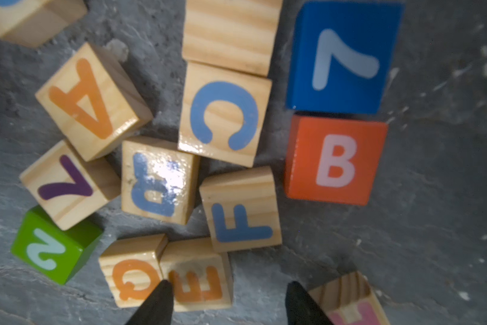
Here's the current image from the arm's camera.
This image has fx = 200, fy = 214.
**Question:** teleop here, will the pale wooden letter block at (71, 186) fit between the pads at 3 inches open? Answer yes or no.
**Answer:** yes

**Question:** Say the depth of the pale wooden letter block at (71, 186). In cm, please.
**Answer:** 8.6

